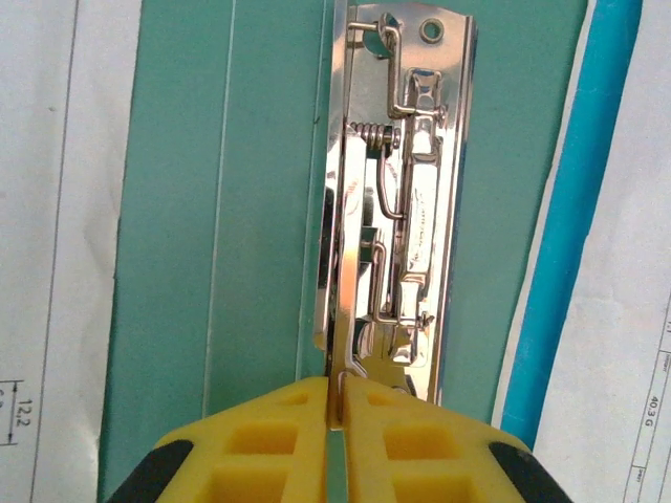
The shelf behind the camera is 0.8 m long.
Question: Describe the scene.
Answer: A shiny clip mechanism with a spring and bent wires lies on a green surface with lengthwise lines. White papers with printed drawings are on both sides, and a blue strip runs along the right. Yellow gripper fingers reach in from the bottom edge.

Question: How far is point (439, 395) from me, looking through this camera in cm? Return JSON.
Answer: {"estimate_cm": 9.8}

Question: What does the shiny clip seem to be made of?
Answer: It seems to be made of shiny metal.

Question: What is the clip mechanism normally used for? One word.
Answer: Holding

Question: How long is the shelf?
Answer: 0.8 m

